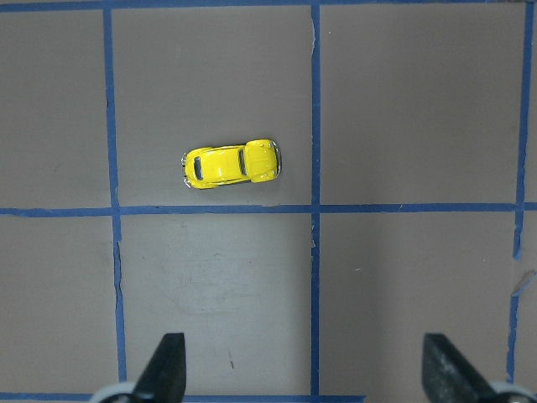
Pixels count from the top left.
How far to the side of the end effector does the car lie?
Options: 3 cm left | 3 cm right
3 cm left
Which vertical adjustment, up or down in the camera picture, aims the jaws straight at the car?
Options: up | down
up
How far is it, along the gripper's heading, from the fingertips to the car?
Options: 17 cm | 28 cm
28 cm
